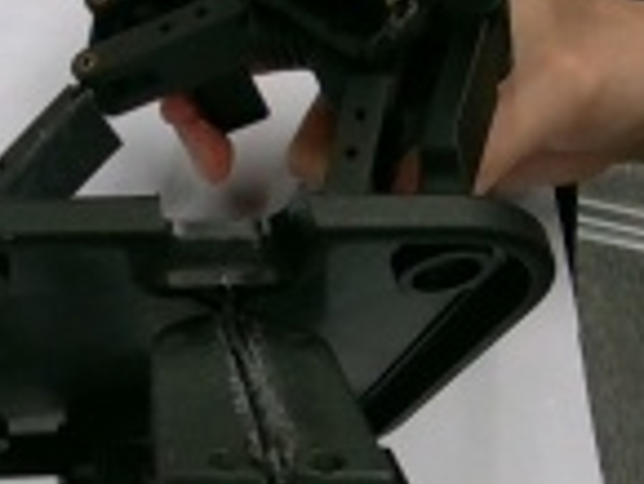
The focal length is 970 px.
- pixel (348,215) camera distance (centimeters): 9.4
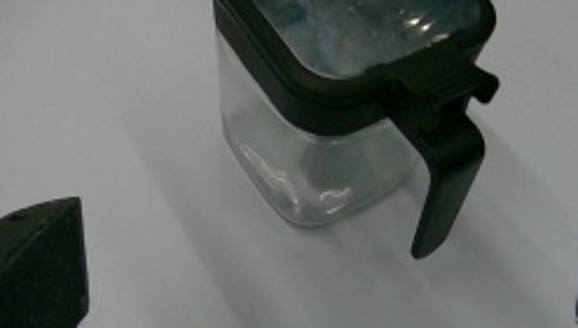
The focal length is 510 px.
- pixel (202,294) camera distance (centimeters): 19.3
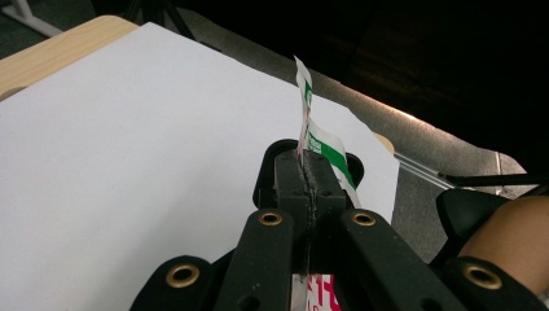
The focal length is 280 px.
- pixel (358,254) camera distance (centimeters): 6.2
